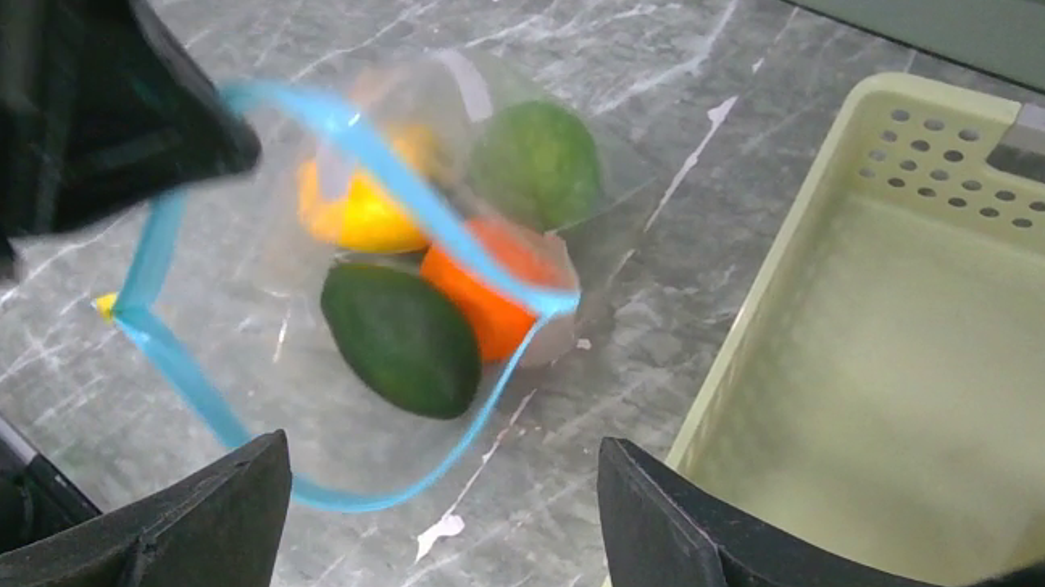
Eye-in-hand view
**Up or down in the image: which way must the orange ball move to reach the pale green basket at column 916, row 413? Format: JSON**
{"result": "down"}

**Quick check: is the avocado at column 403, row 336 too wide for fingers that open to 90 mm? Format: JSON**
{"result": false}

**Which direction, right or left, gets the orange ball over to the pale green basket at column 916, row 413? Format: JSON**
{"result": "right"}

**To get the avocado over to the pale green basket at column 916, row 413, would it have to go right or left in the image? Format: JSON**
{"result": "right"}

